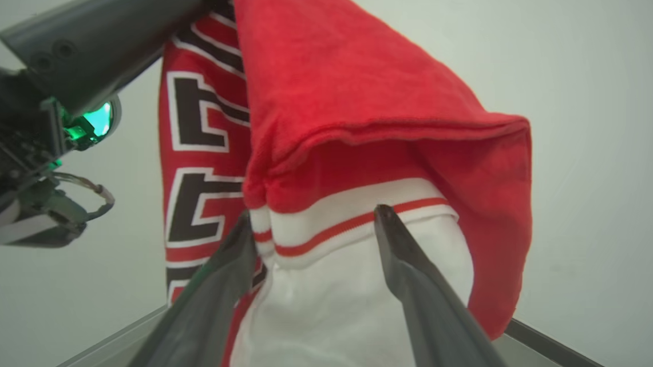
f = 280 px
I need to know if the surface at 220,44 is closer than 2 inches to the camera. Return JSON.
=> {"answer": false}
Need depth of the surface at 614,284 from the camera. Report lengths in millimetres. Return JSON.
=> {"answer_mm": 383}
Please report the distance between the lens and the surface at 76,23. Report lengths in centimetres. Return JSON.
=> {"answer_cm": 8.3}
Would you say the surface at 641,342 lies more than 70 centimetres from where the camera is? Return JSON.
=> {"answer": false}
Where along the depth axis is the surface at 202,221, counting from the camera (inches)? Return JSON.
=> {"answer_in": 4.2}
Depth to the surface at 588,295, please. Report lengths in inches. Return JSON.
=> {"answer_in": 16.4}
